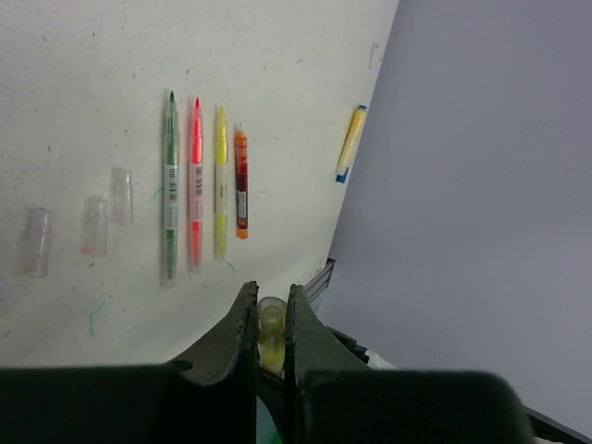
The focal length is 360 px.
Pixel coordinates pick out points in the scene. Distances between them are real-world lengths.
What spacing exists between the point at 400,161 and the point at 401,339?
40.8 cm

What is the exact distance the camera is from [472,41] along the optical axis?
680mm

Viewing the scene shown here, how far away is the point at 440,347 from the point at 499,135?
46.9 cm

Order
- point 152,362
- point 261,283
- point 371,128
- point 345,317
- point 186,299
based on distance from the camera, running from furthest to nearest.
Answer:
point 345,317 → point 371,128 → point 261,283 → point 186,299 → point 152,362

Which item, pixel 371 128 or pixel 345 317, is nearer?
pixel 371 128

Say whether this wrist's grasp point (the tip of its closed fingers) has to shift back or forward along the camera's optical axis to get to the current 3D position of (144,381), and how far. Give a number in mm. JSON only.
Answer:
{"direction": "back", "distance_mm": 108}

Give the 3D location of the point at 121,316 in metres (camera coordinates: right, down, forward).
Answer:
(-0.124, 0.063, 0.247)

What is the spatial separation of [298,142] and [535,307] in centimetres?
61.7

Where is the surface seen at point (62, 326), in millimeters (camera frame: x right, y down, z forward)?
(-137, 58, 203)

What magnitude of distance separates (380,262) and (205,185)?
0.604 meters

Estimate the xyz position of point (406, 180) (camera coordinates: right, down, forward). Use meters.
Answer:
(0.224, -0.094, 0.769)

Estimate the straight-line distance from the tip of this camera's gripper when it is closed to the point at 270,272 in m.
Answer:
0.354

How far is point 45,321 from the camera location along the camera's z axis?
0.632ft

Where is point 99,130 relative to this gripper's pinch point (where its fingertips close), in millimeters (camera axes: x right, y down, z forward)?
(-97, -73, 38)

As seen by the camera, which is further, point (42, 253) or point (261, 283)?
point (261, 283)

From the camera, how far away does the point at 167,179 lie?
239 mm

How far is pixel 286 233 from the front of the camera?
50.5cm

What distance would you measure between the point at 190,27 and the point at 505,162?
667 mm

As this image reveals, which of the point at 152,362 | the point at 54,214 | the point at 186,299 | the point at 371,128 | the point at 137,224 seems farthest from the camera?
the point at 371,128

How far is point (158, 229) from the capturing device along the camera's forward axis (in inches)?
10.02

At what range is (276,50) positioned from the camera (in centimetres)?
32.4

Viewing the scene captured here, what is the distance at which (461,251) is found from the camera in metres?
0.757

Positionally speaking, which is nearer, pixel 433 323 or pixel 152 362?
pixel 152 362

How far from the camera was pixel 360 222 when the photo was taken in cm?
82.2

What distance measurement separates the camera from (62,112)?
0.542 ft

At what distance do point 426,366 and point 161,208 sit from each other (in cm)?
24.3

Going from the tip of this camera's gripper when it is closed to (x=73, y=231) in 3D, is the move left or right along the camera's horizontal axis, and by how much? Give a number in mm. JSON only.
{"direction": "left", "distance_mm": 114}
